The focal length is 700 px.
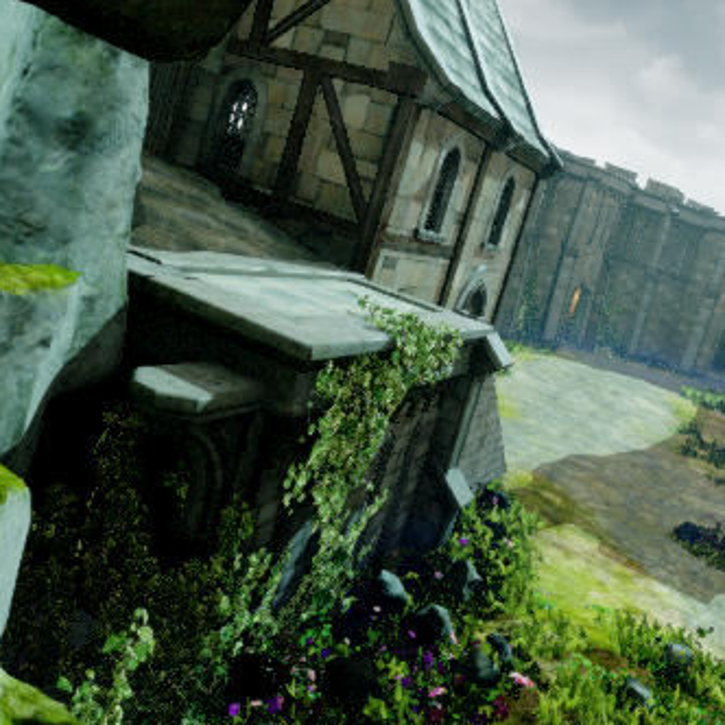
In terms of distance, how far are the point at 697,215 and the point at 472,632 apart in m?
41.1

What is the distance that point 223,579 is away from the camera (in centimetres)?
753

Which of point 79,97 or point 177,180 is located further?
point 177,180

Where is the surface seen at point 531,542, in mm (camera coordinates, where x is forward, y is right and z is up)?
(12837, 3140, -3200)

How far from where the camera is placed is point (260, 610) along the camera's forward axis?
8.42 m

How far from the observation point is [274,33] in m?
13.5

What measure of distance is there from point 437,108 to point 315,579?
8103 millimetres

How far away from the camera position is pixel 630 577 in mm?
12822

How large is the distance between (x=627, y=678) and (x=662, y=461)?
15.0 meters

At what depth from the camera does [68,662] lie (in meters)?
7.78

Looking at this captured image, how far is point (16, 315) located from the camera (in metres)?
6.05

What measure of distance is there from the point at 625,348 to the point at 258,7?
3573 centimetres

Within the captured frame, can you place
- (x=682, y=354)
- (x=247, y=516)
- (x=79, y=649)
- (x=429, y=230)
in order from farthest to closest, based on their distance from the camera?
(x=682, y=354), (x=429, y=230), (x=79, y=649), (x=247, y=516)

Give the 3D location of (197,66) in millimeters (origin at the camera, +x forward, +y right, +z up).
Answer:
(13799, -3209, 5924)

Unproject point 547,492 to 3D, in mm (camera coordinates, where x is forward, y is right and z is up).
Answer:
(15903, 4270, -2884)

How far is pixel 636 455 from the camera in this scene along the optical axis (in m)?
21.0

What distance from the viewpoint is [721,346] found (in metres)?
50.5

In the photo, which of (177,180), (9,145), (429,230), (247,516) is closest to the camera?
(9,145)

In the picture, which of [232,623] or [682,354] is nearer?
[232,623]

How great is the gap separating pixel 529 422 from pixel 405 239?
9.61 metres

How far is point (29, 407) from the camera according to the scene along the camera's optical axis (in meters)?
6.43

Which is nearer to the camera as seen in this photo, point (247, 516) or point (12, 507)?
point (12, 507)

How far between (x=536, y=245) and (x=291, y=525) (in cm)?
2923
